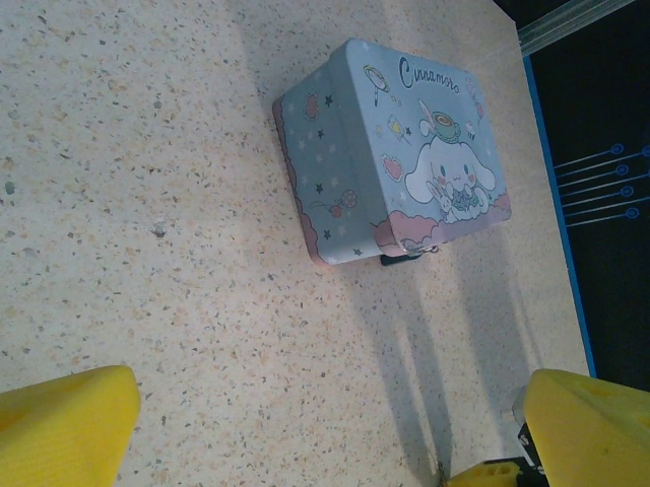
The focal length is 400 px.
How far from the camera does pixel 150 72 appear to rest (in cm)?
22.0

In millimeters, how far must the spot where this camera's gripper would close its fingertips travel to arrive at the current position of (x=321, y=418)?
177

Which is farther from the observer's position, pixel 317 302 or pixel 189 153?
pixel 317 302

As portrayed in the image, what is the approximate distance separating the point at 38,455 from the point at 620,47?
889 mm

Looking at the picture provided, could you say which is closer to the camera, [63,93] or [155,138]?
[63,93]

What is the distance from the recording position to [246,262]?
0.238 meters

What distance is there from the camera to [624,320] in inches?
25.05

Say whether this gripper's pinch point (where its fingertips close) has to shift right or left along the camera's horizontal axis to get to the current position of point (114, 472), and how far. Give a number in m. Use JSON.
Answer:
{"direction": "left", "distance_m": 0.047}

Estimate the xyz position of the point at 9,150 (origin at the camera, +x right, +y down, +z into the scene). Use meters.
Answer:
(-0.137, -0.040, 0.170)

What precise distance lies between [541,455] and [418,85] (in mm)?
237

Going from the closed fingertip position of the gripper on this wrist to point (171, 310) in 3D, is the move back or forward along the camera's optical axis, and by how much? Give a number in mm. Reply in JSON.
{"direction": "forward", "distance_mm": 110}

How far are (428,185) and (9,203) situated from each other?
0.217m

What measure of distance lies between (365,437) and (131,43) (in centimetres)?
28.7

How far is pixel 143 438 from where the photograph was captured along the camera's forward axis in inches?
7.19

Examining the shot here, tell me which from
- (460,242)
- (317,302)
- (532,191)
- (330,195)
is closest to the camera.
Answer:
(330,195)

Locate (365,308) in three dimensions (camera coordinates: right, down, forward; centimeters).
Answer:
(3.0, 5.0, 30.0)

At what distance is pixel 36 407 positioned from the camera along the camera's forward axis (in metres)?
0.070

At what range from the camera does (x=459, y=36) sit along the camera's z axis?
525 millimetres

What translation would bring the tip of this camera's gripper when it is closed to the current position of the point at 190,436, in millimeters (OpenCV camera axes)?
(-69, 63, 104)

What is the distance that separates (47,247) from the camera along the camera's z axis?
0.564ft

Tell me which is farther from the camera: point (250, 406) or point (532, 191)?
point (532, 191)

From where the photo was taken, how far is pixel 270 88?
0.279 m

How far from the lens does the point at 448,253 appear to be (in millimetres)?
397

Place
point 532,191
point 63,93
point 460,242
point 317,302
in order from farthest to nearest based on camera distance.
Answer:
point 532,191
point 460,242
point 317,302
point 63,93

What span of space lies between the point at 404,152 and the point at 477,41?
0.440m

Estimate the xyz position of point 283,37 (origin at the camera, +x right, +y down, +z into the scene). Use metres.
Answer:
(-0.031, -0.156, 0.297)

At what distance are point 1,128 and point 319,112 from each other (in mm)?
159
